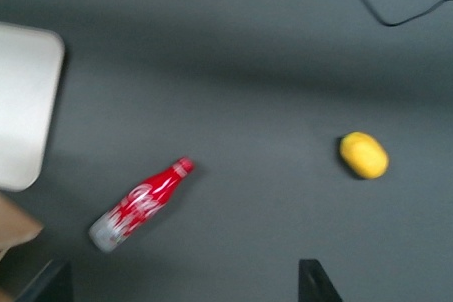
Give an estimate of the overall length of the red bottle. Answer: 20.4 cm.
How wide does the hand have to open to take the red bottle? Answer: 5.1 cm.
